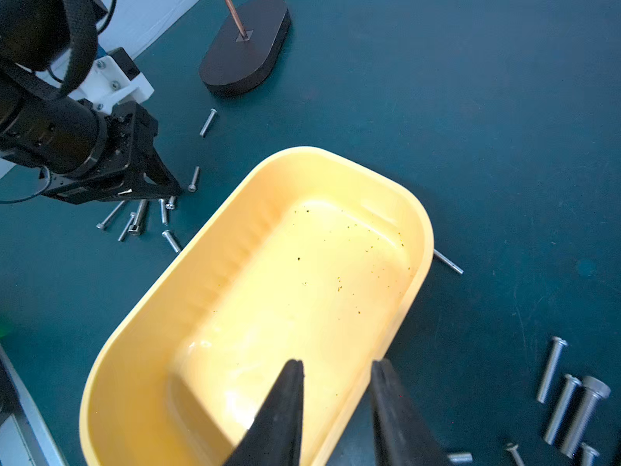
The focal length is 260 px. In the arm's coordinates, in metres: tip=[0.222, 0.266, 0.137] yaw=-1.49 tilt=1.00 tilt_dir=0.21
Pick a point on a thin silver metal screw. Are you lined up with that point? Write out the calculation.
Thin silver metal screw: pixel (573, 382)
Where the gripper would land if lowered straight down: (350, 385)
Error right in the picture ≈ 0.148 m
Error up in the picture ≈ 0.003 m
Picture right, in the arm's axes = (cos(yaw), sin(yaw)) = (cos(-1.49), sin(-1.49)) = (0.081, -0.997)
Picture up, in the arm's axes = (-sin(yaw), cos(yaw)) = (0.997, 0.081)
Move = error right × picture right + error up × picture up = 0.148 × (0.081, -0.997) + 0.003 × (0.997, 0.081) = (0.015, -0.147) m
Target = tip + move = (0.222, 0.266) + (0.015, -0.147) = (0.237, 0.119) m
Length of the move = √(0.015² + (-0.147)²) = 0.148 m
Lined up (within 0.02 m)? 0.148 ≥ 0.02, so no
